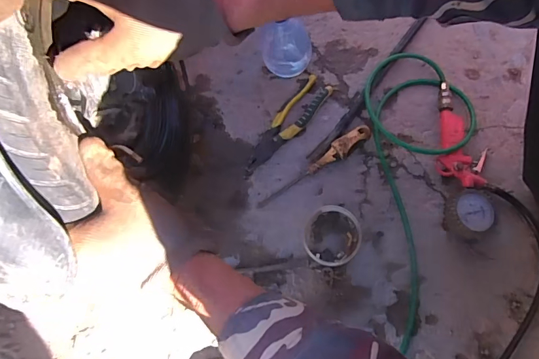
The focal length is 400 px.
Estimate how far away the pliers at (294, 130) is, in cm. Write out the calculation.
Edges: (320, 88), (251, 174)
True size across the view ~ 18.8 cm
Size in pixels = sqrt((320 - 251)**2 + (174 - 88)**2) = 110 px
Distance = focal length * true size / size in pixels = 400 * 18.8 / 110 = 68.4 cm
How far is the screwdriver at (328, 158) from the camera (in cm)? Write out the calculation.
Edges: (264, 206), (364, 124)
True size across the view ~ 20.8 cm
Size in pixels = sqrt((364 - 264)**2 + (206 - 124)**2) = 129 px
Distance = focal length * true size / size in pixels = 400 * 20.8 / 129 = 64.5 cm
